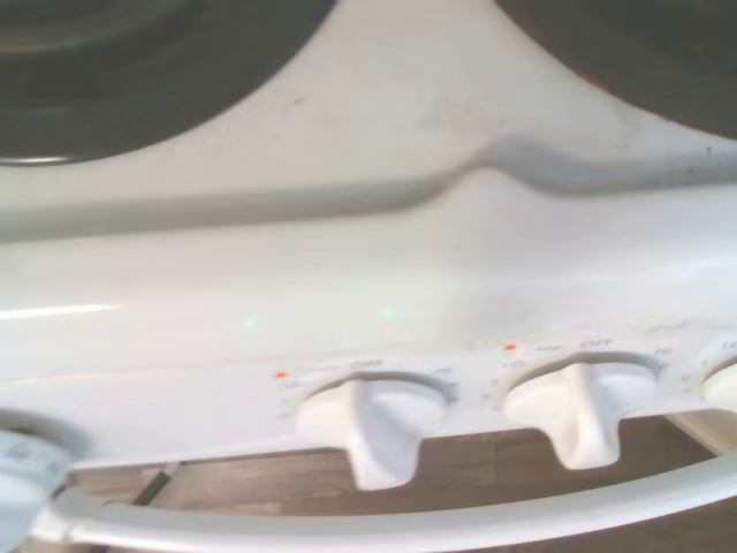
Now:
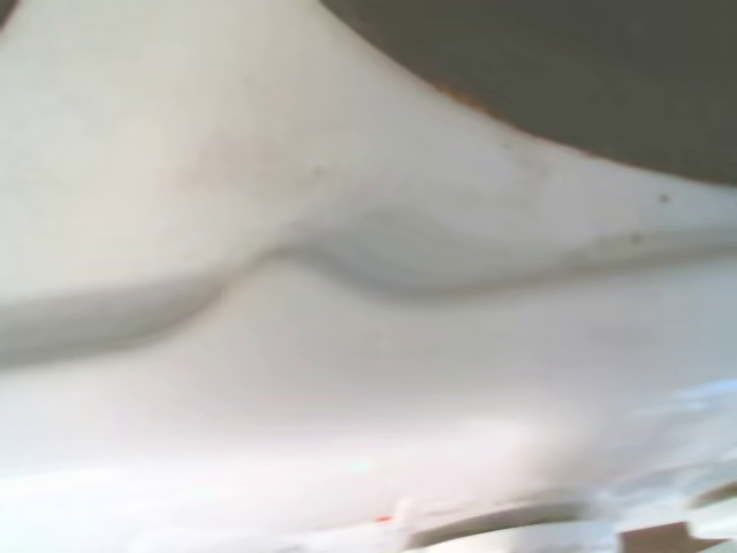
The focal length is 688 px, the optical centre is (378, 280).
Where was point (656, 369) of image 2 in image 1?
[700, 244]
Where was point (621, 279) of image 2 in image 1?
[683, 190]
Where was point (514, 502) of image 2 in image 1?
[596, 344]
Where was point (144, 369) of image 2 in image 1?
[407, 222]
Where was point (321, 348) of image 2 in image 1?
[507, 217]
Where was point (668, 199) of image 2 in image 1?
[711, 149]
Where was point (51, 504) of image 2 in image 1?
[347, 296]
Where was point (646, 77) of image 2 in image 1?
[703, 74]
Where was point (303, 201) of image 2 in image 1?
[491, 136]
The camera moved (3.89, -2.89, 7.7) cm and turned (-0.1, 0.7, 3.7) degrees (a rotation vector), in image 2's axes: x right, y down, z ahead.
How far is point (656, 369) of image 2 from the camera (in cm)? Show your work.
In image 1: (700, 244)
Lens distortion: small
Corrected for the turn = (700, 244) rotated by (0.1, -0.7, -3.7) degrees = (687, 223)
Parallax in y = 223 − 369 = -146 px
Pixels from centre = 223 − 280 = -57 px
Depth = (focal length × move down − pixels from centre × move ahead) / parallax = (688 × (-2.89) − (-57) × 7.7) / (-146) = (-1988.32 − (-438.9)) / (-146) = -1549.42 / (-146) = 10.6 cm
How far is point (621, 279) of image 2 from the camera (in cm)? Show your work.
In image 1: (683, 190)
Lens distortion: small
Corrected for the turn = (683, 190) rotated by (0.1, -0.7, -3.7) degrees = (667, 170)
Parallax in y = 170 − 279 = -109 px
Pixels from centre = 170 − 280 = -110 px
Depth = (focal length × move down − pixels from centre × move ahead) / parallax = (688 × (-2.89) − (-110) × 7.7) / (-109) = (-1988.32 − (-847)) / (-109) = -1141.32 / (-109) = 10.5 cm
